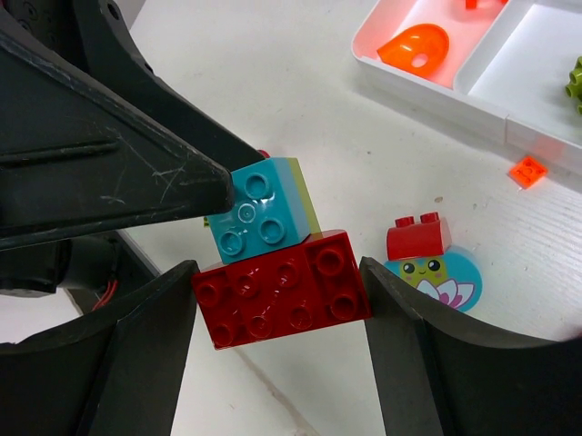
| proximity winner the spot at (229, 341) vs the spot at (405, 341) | spot at (405, 341) |
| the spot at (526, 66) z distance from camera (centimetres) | 25 |
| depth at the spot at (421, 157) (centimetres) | 28 |
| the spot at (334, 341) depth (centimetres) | 28 |
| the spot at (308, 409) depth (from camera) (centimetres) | 28 |
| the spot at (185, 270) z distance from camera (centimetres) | 13 |
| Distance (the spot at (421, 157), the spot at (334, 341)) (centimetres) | 16 |
